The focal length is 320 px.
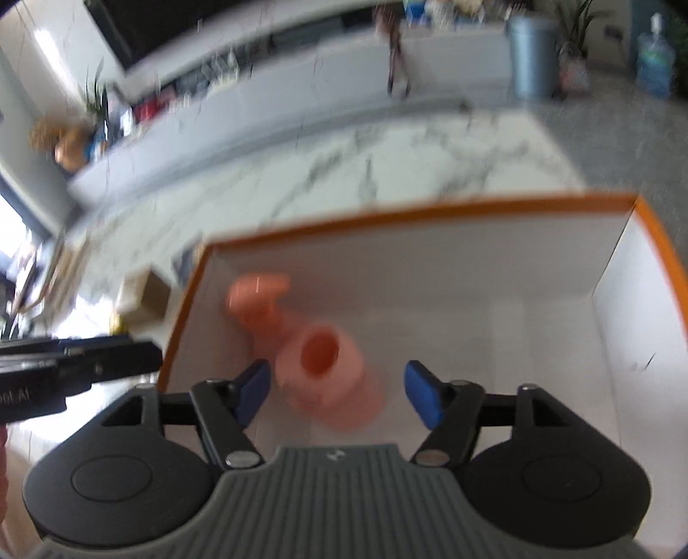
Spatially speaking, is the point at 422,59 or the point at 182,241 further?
the point at 422,59

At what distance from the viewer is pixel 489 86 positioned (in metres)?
1.246

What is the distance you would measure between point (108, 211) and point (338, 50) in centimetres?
178.5

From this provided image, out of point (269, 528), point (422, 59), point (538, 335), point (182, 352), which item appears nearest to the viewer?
point (269, 528)

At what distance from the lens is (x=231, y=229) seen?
16.20 inches

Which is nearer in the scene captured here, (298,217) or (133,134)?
(298,217)

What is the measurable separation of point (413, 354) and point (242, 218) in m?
0.296

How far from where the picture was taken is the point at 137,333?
0.358m

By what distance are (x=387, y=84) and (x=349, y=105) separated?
0.725 ft

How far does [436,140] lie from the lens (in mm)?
397

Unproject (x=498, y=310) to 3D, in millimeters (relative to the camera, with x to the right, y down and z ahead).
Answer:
(130, 17, 239)

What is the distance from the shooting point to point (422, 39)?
1.130 meters

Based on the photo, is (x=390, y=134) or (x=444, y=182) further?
(x=390, y=134)

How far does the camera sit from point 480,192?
1.052 feet

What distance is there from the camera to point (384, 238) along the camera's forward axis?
7.74 inches

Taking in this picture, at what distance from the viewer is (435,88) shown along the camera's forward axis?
1.333 metres

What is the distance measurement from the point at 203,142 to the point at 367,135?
158.9cm

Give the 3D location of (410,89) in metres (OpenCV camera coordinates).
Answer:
(0.361, -0.999, 1.361)

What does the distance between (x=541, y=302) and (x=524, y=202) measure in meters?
0.112

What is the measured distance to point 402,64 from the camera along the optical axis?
125.1 cm

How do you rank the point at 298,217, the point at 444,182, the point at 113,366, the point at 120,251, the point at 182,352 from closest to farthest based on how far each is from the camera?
1. the point at 113,366
2. the point at 182,352
3. the point at 444,182
4. the point at 298,217
5. the point at 120,251

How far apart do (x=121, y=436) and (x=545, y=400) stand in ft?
0.358

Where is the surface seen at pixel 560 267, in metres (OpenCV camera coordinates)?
(0.159, -0.016, 0.191)
